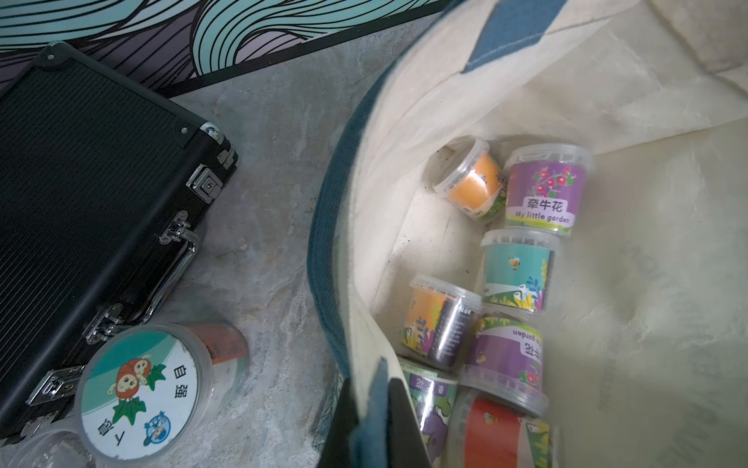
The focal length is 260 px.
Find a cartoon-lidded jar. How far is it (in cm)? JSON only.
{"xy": [162, 377], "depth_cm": 17.8}
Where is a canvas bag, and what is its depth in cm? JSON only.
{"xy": [624, 78], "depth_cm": 15.5}
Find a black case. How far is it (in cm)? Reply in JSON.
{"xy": [118, 168], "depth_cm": 24.2}
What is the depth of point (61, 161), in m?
0.24
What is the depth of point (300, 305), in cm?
27.6
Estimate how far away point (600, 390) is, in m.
0.21
